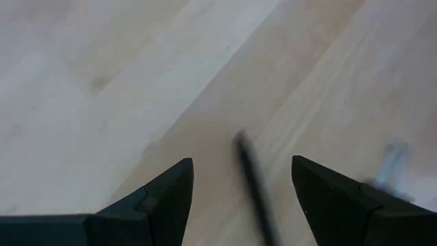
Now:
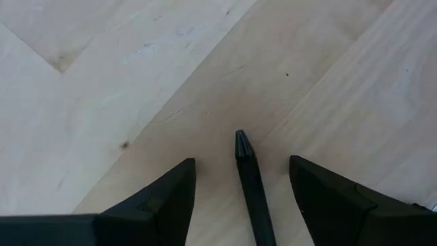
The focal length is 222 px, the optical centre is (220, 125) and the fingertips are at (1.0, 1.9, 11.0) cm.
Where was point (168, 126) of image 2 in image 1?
[183, 130]
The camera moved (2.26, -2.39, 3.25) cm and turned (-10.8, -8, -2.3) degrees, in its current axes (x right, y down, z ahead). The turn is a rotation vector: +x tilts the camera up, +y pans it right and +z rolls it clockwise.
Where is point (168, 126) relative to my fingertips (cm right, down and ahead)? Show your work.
Match in image 1: (183, 130)
Lens distortion: small
Without the rotation = (183, 130) rotated by (10.8, 8, 2.3) degrees = (215, 87)
Disparity in x = 215 - 168 = 47 px
Pixels from centre = 215 - 220 = -5 px
Depth = (focal length * move right - pixels from centre * move ahead) / disparity = (222 * 2.26 - (-5) * 3.25) / 47 = (501.72 - (-16.25)) / 47 = 517.97 / 47 = 11.0 cm
Right of the camera = (x - centre x) * depth / focal length = (168 - 220) * 11.0 / 222 = -2.6 cm
Down from the camera = (y - centre y) * depth / focal length = (126 - 125) * 11.0 / 222 = 0.0 cm
From the fingertips = (right, down, depth) - fingertips = (-2.6, 0.0, 11.0) - (1.0, 1.9, 11.0) = (-3.6, -1.9, 0.0) cm
Between the fingers? maybe
